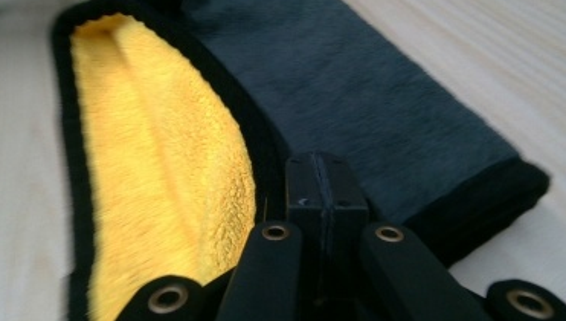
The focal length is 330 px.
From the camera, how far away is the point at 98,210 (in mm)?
135

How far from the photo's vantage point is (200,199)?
117 mm

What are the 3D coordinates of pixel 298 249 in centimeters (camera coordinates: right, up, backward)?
(0.3, -1.7, -6.3)

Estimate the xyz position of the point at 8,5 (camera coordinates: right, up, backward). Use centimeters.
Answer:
(-23.0, 13.0, -27.2)

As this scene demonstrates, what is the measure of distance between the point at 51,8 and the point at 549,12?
13.17 inches

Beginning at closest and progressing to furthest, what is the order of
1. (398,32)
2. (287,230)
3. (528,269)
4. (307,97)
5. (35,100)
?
(287,230) < (528,269) < (307,97) < (398,32) < (35,100)

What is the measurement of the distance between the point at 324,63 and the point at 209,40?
0.070 meters

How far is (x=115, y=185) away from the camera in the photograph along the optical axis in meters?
0.143

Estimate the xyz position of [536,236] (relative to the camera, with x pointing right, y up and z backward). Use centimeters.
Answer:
(8.6, -2.6, -11.3)

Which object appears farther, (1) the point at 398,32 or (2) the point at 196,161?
(1) the point at 398,32

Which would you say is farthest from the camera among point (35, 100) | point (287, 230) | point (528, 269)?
point (35, 100)

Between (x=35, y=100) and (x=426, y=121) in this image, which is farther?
(x=35, y=100)

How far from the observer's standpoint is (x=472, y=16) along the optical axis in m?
0.174

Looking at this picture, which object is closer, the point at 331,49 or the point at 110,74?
the point at 331,49

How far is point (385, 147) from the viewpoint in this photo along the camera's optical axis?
0.115 m

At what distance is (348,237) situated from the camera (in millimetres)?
75

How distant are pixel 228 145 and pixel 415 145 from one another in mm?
66

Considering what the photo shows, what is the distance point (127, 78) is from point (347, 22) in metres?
0.127

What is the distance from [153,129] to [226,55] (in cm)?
5.6

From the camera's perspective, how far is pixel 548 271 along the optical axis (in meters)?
0.107

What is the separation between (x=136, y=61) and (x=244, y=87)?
0.235 feet

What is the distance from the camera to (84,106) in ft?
0.594

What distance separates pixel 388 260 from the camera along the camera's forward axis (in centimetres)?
6.1
